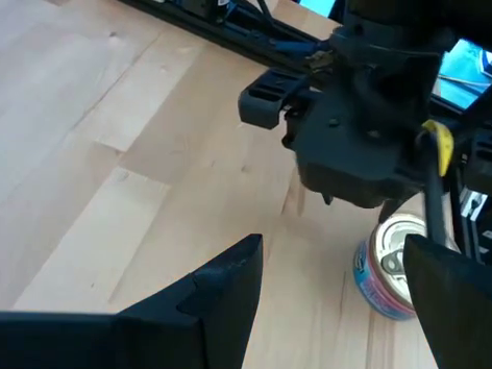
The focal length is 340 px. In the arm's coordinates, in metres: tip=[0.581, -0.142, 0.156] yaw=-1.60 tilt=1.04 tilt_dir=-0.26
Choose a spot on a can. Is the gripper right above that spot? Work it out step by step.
Can: pixel (379, 275)
Going straight down, the gripper lands at: (227, 349)
Offset right in the picture ≈ 0.103 m
Offset up in the picture ≈ 0.053 m
Picture right, in the arm's axes = (cos(yaw), sin(yaw)) = (cos(-1.60), sin(-1.60)) = (-0.029, -1.000)
Picture up, in the arm's axes = (-sin(yaw), cos(yaw)) = (1.000, -0.029)
Move = offset right * picture right + offset up * picture up = 0.103 * (-0.029, -1.000) + 0.053 * (1.000, -0.029) = (0.050, -0.105) m
Goal = tip + move = (0.581, -0.142) + (0.050, -0.105) = (0.631, -0.247) m
Length of the move = sqrt(0.050^2 + (-0.105)^2) = 0.116 m
Lined up (within 0.02 m)? 0.116 >= 0.02, so no
